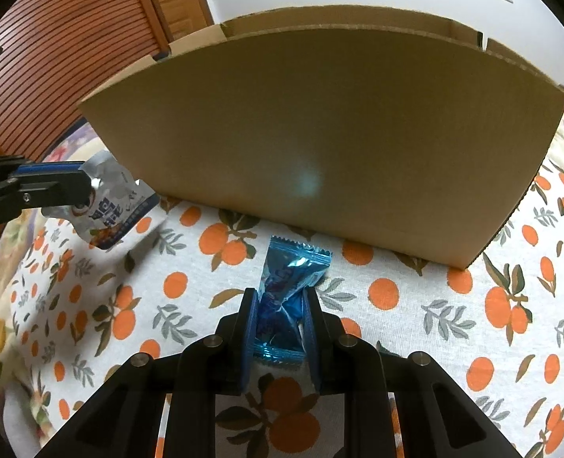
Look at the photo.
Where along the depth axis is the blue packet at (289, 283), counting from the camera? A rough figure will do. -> 12 cm
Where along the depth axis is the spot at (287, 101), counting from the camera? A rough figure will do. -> 8 cm
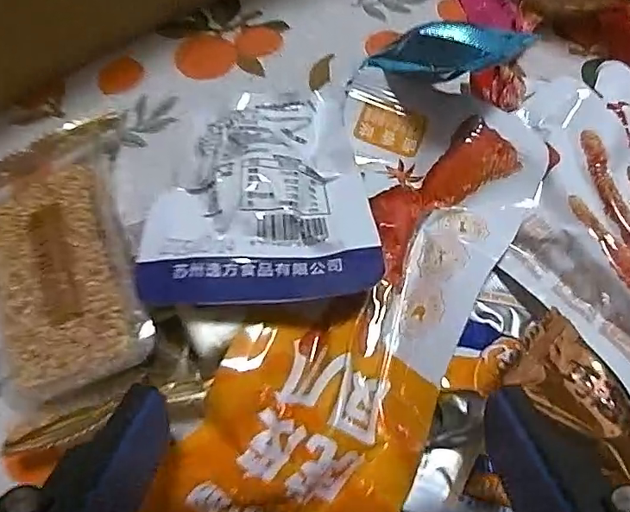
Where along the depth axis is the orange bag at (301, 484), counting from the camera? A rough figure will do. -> 13 cm
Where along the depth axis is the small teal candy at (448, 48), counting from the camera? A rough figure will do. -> 16 cm
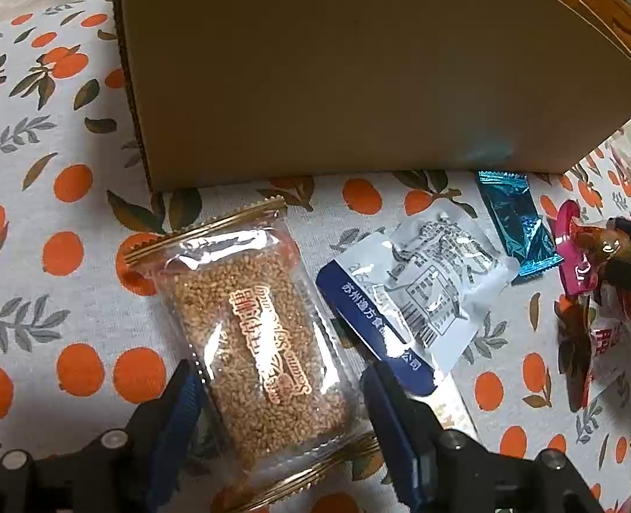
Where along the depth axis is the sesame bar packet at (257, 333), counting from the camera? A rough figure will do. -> 11 cm
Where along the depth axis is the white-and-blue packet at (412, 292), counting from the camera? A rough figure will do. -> 14 cm
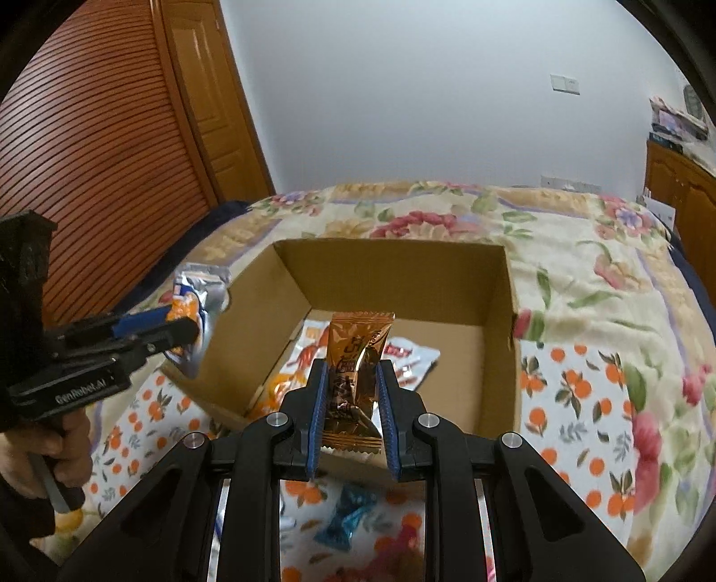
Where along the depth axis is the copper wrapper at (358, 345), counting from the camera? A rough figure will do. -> 12 cm
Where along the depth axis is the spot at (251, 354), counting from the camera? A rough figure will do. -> 34 cm
